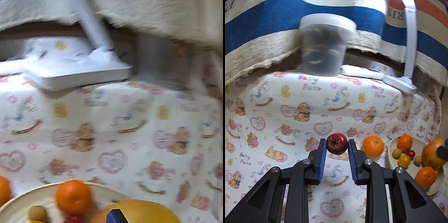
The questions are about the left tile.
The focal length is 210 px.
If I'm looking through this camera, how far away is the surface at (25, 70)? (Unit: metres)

0.237 m.

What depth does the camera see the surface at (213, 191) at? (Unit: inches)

11.8 in.

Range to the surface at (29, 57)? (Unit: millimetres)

309 mm.

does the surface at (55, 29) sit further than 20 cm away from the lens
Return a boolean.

True

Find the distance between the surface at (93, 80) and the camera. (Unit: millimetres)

245 mm.

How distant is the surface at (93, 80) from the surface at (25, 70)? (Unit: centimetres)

8.3 cm.

